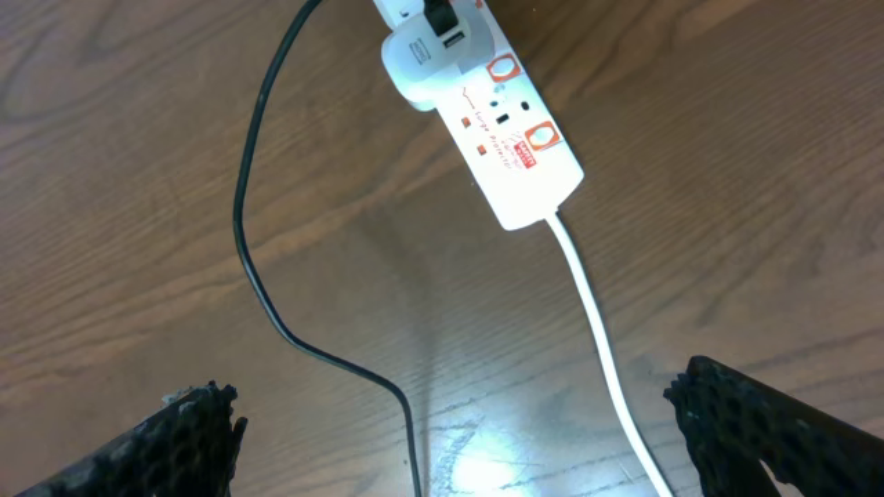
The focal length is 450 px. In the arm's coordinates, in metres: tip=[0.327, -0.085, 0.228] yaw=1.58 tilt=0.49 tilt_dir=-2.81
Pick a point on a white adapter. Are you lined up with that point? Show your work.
White adapter: pixel (459, 75)
Where the gripper would land: (492, 305)
Gap right in the image ≈ -0.018 m
Gap up in the image ≈ 0.146 m
Image right, in the arm's axes = (cos(yaw), sin(yaw)) = (cos(1.58), sin(1.58)) = (-0.009, 1.000)
Image up, in the arm's axes = (-sin(yaw), cos(yaw)) = (-1.000, -0.009)
Move = gap right × image right + gap up × image up = -0.018 × (-0.009, 1.000) + 0.146 × (-1.000, -0.009) = (-0.146, -0.019) m
Goal = tip + move = (0.327, -0.085) + (-0.146, -0.019) = (0.181, -0.104) m
Length of the move = √((-0.146)² + (-0.019)²) = 0.147 m
Lined up (within 0.02 m)? 0.147 ≥ 0.02, so no
